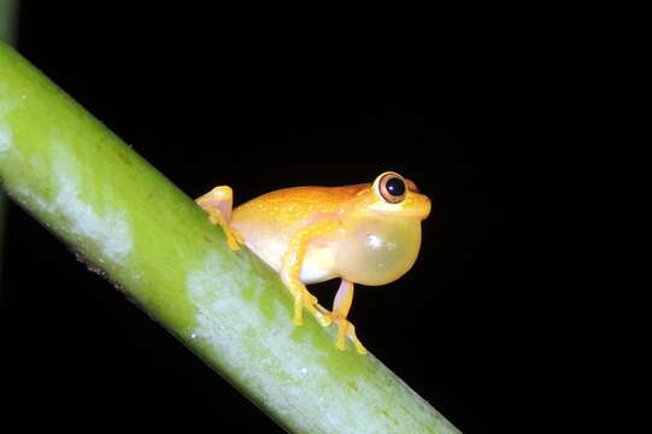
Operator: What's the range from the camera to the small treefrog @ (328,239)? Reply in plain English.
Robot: Depth: 5.0 inches.
